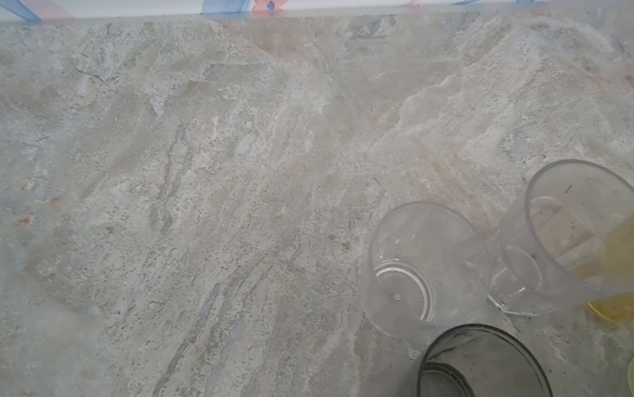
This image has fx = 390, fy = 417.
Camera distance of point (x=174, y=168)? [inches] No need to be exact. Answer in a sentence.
From where the picture was taken, point (x=174, y=168) is about 13 in away.
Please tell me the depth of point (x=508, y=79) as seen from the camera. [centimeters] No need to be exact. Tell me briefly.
Looking through the camera, point (x=508, y=79) is about 42 cm away.
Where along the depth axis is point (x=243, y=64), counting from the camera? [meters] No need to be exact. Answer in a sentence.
Relative to the camera, point (x=243, y=64) sits at a depth of 0.40 m.
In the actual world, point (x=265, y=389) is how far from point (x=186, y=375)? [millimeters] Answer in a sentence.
The vector from point (x=265, y=389) to point (x=186, y=375) has a length of 55 mm.
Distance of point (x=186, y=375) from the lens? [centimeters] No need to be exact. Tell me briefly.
Point (x=186, y=375) sits 26 cm from the camera.
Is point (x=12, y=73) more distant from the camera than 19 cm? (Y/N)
Y
